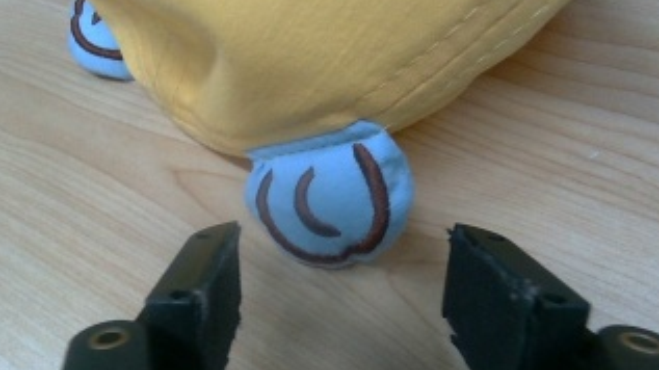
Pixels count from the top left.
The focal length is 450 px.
Question: Which statement about distance from the camera is true: the blue ear @ <92, 44> is nearer or the small light-blue ear @ <327, 192> is nearer?
Answer: the small light-blue ear is nearer

Question: If the image were rotated 90 degrees counterclockwise, would the small light-blue ear @ <327, 192> be below or above the blue ear @ <92, 44>?
Answer: above

Question: If this camera image were flipped horizontally once, which side of the small light-blue ear @ <327, 192> would the blue ear @ <92, 44> be on: right or left?
Answer: right

